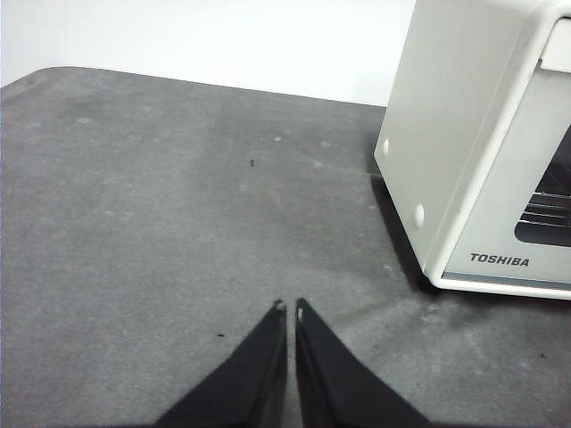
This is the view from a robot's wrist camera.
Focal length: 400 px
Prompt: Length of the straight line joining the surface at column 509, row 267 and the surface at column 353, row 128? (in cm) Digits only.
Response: 37.4

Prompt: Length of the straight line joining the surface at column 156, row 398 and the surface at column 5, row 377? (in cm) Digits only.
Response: 8.2

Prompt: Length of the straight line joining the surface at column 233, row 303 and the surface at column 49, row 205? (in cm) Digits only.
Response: 19.4

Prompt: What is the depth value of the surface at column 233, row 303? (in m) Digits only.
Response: 0.283

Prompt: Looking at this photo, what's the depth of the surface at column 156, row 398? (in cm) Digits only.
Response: 21.9

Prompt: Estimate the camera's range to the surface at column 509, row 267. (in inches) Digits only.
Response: 11.0

